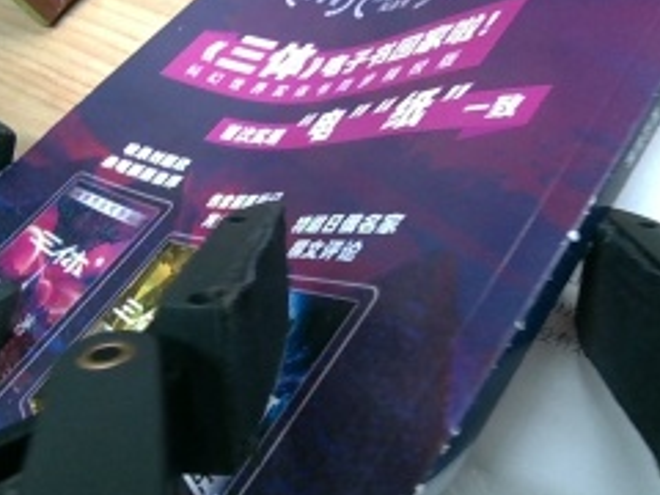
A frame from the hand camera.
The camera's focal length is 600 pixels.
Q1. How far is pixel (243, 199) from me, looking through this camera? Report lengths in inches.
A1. 6.4 inches

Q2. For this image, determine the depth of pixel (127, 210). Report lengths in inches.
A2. 7.2 inches

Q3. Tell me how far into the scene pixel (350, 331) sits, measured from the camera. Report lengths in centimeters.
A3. 9.5 centimeters

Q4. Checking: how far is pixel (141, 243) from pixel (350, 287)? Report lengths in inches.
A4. 3.6 inches

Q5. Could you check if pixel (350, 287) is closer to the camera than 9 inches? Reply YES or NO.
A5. YES

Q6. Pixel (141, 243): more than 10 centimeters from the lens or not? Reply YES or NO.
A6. YES

